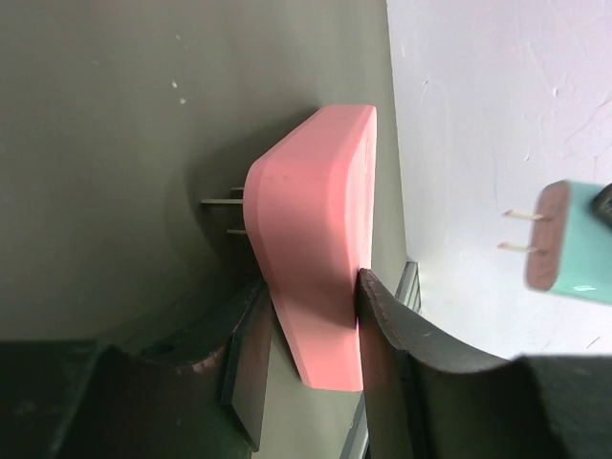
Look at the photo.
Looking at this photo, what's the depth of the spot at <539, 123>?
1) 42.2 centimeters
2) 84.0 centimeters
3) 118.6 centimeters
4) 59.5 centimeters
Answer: 1
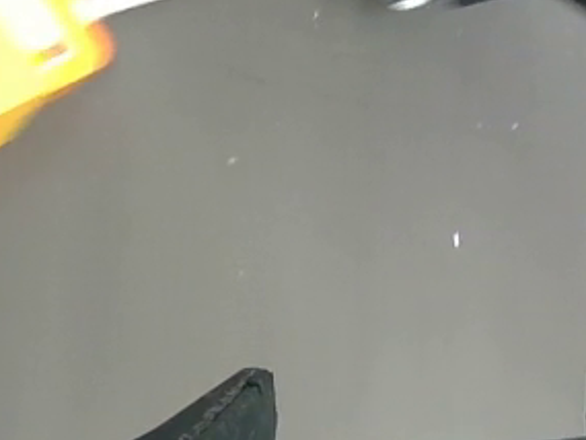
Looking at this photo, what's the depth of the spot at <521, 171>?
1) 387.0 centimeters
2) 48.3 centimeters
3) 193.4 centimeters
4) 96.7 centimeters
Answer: 2
